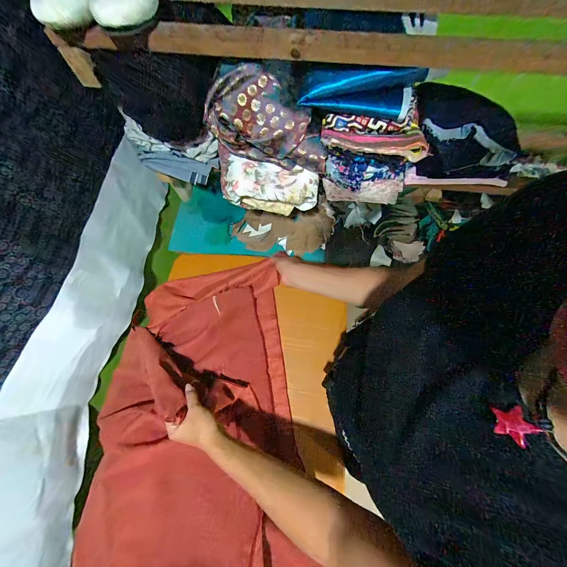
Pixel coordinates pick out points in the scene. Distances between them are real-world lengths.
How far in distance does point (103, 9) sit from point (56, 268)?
1.408ft

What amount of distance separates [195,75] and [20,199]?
14.45 inches

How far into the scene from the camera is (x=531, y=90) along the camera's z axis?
667 millimetres

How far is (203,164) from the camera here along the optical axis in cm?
57.0

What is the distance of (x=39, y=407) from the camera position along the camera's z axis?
533mm

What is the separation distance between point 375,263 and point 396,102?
0.428 m

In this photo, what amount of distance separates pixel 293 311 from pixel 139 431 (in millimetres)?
412

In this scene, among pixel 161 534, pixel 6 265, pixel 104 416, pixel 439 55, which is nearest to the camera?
pixel 439 55

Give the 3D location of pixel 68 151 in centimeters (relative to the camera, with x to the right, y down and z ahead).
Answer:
(-43.2, -26.5, 49.5)

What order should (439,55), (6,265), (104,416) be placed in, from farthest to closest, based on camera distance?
(104,416), (6,265), (439,55)

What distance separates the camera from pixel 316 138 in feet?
1.515

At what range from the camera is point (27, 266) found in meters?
0.439

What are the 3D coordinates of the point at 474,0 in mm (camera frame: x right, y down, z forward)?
(331, -492, 427)

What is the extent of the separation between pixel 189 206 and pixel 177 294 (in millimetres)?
365

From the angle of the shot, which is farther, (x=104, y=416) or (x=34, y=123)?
(x=104, y=416)

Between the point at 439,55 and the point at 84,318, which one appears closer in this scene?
the point at 439,55

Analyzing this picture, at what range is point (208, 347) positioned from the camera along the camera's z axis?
0.566 metres

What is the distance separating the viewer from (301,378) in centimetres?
55.9

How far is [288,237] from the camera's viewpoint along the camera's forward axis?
812mm

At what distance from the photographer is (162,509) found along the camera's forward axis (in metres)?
0.473

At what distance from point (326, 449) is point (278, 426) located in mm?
112

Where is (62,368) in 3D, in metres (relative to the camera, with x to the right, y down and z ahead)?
(-0.517, 0.199, 0.575)

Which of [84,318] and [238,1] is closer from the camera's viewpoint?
[238,1]
